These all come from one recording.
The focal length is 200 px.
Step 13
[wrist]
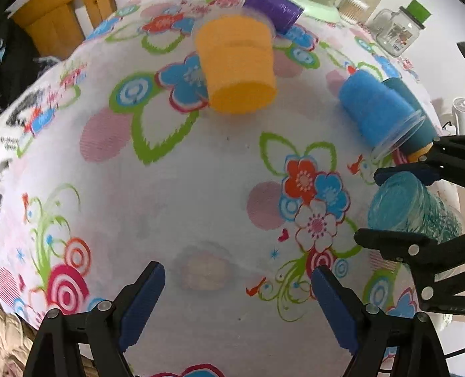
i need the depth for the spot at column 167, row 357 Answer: Approximately 0.109m
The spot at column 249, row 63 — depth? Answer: Approximately 0.127m
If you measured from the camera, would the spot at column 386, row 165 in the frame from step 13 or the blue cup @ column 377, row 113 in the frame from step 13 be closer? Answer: The blue cup @ column 377, row 113 in the frame from step 13
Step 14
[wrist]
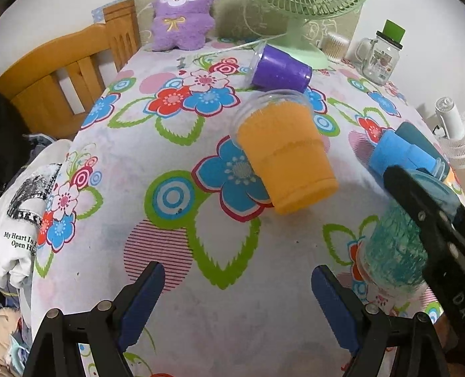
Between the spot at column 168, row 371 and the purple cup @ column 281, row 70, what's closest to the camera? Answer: The spot at column 168, row 371
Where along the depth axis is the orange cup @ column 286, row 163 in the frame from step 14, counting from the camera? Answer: Approximately 0.134m
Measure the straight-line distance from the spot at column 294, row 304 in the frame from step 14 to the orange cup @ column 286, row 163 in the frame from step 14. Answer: Approximately 0.103m
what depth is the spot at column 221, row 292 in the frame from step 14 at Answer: Approximately 0.132m
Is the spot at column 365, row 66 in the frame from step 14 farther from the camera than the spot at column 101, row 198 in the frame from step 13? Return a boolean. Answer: True
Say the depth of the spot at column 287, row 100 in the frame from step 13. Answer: Approximately 0.185m
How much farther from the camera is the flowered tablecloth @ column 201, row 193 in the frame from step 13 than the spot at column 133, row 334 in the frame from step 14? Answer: 0.088m
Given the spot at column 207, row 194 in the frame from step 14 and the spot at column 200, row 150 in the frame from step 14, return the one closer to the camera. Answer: The spot at column 207, row 194 in the frame from step 14
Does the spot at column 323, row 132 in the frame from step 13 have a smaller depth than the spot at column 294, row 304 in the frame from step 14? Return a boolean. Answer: False
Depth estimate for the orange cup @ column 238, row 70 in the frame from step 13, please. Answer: Approximately 0.127m
